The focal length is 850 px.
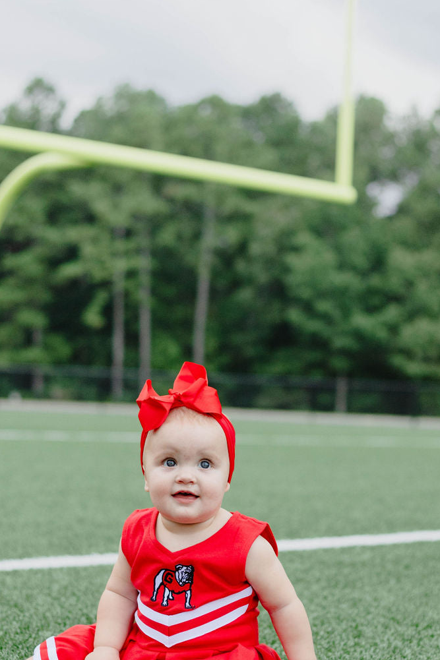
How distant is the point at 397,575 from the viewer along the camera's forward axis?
2.84 metres

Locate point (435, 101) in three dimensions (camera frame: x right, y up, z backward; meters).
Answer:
(8.93, 9.45, -35.76)

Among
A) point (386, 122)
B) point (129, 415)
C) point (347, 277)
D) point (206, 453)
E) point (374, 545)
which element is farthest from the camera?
point (386, 122)

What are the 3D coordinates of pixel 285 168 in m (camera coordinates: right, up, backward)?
(2.68, 6.62, -35.29)

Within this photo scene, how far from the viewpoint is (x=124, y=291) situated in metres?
30.9

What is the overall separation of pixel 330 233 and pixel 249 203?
3.40m

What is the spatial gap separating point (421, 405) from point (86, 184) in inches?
551

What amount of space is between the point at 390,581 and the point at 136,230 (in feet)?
93.1

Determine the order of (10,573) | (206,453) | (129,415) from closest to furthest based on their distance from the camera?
(206,453), (10,573), (129,415)

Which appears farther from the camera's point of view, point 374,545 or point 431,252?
point 431,252

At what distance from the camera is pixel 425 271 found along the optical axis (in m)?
31.3

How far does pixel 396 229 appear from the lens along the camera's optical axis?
33.6m

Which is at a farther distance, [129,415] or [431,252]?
[431,252]

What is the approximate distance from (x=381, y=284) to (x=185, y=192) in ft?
25.3

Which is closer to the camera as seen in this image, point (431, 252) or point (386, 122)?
point (431, 252)

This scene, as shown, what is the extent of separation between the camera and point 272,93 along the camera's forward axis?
121 ft

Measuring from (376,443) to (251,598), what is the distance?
9.32 meters

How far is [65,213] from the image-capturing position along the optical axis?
3197 centimetres

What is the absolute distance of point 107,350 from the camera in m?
31.8

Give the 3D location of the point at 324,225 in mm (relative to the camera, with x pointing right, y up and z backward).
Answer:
(3940, 3899, -32103)

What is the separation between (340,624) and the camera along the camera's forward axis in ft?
7.01

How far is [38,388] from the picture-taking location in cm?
2328

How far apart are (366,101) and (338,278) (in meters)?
11.5
